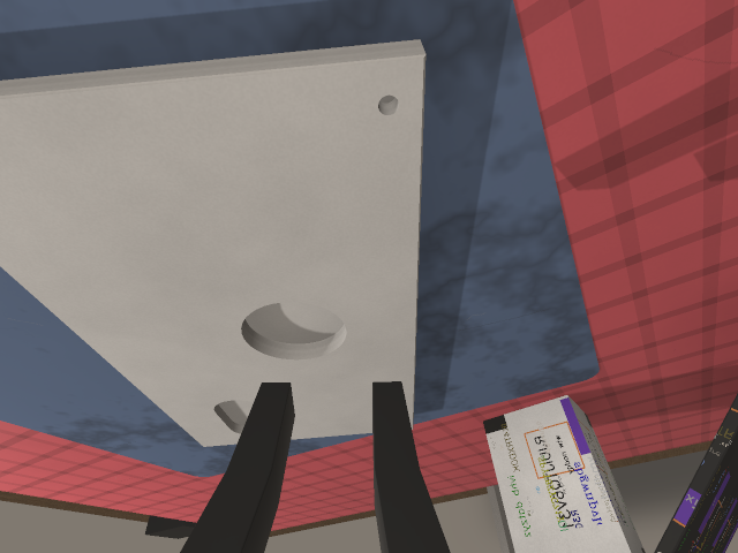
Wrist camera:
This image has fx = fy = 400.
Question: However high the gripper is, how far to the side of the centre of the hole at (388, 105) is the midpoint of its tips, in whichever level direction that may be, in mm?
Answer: Approximately 76 millimetres.

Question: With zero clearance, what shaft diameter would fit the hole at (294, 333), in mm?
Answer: Approximately 40 millimetres.

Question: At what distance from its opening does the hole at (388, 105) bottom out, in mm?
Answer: Approximately 6 millimetres.

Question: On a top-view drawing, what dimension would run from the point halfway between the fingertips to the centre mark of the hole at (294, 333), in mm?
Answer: Approximately 22 millimetres.

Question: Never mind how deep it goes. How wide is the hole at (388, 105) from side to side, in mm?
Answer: Approximately 5 millimetres.

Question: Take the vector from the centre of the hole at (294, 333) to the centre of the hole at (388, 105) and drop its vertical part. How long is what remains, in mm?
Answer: Approximately 95 millimetres.

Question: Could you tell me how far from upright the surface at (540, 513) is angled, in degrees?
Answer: Approximately 0 degrees.

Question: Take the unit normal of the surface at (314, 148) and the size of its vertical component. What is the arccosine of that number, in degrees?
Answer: Approximately 0 degrees.

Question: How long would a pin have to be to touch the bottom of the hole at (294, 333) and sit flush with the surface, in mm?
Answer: Approximately 8 millimetres.

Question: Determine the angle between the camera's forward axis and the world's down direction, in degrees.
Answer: Approximately 49 degrees.

